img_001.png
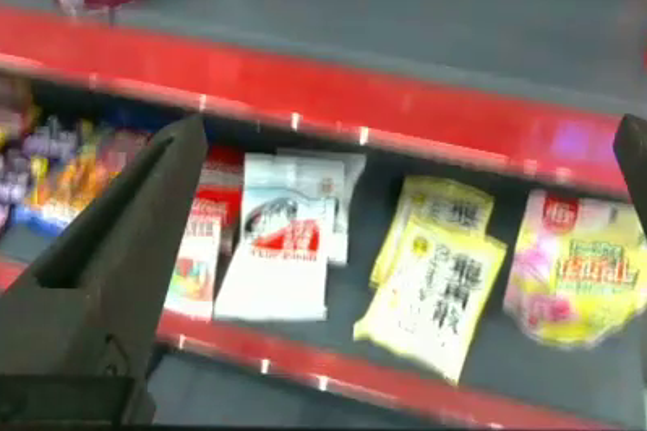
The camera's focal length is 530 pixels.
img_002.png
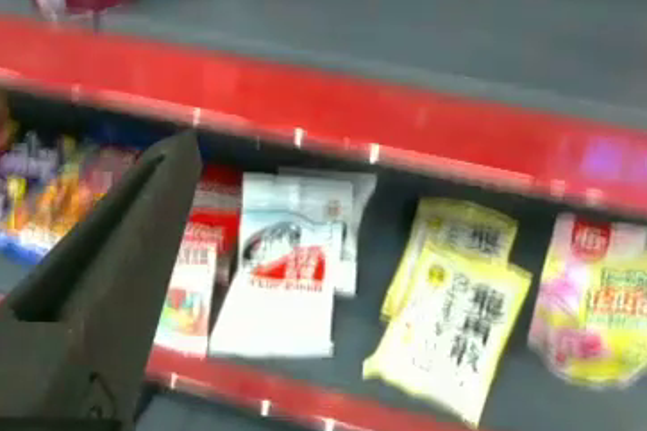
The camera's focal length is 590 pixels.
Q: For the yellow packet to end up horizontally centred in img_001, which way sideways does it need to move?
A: left
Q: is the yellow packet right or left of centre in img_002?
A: right
